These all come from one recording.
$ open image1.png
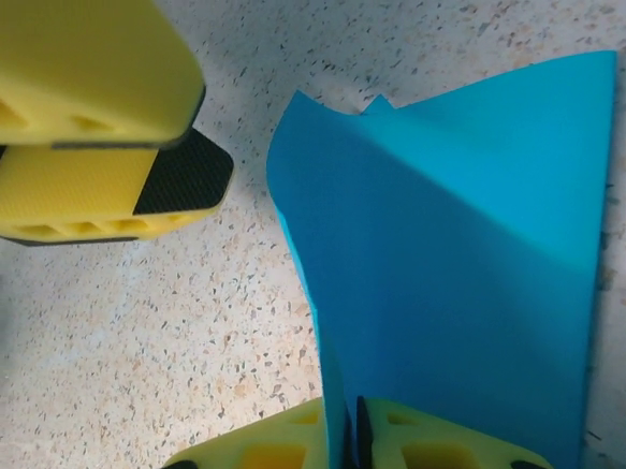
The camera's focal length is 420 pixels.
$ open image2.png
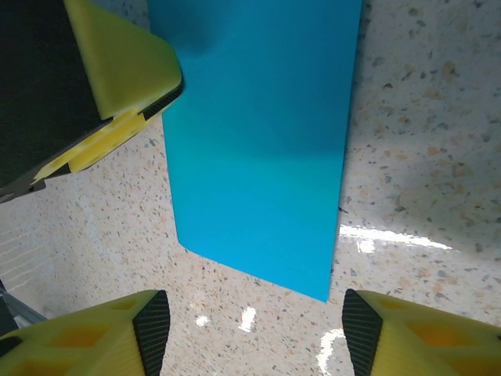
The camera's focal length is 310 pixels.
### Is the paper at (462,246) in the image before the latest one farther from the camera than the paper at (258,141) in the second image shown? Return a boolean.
false

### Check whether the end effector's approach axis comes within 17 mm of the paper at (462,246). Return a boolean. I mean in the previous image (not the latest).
false

